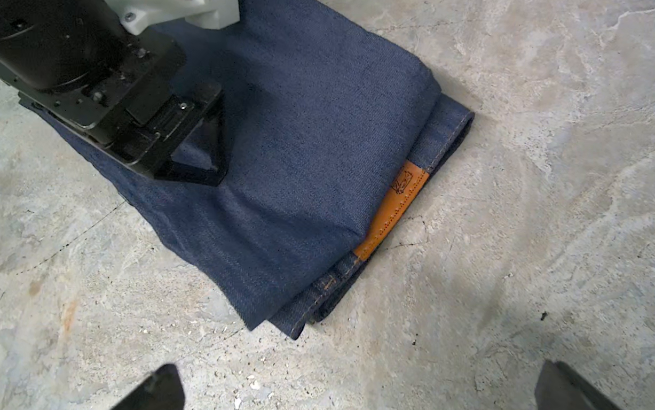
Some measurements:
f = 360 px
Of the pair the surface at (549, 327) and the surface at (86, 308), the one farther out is the surface at (86, 308).
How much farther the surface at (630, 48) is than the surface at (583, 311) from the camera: 2.3in.
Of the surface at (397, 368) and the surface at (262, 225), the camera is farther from the surface at (262, 225).
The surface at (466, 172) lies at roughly 9.8in from the camera.
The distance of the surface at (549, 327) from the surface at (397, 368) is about 3.5in.
